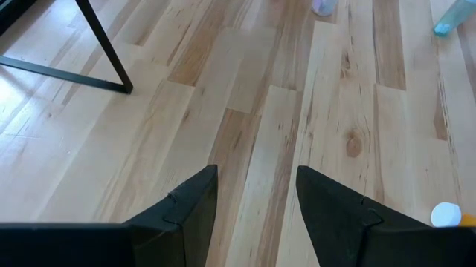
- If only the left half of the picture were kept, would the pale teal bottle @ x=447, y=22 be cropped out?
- Yes.
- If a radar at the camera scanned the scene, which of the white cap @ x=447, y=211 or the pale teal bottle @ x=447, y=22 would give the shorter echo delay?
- The white cap.
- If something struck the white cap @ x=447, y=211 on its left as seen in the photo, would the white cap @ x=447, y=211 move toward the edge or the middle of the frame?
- The edge.
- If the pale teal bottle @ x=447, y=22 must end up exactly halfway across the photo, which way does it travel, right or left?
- Left.
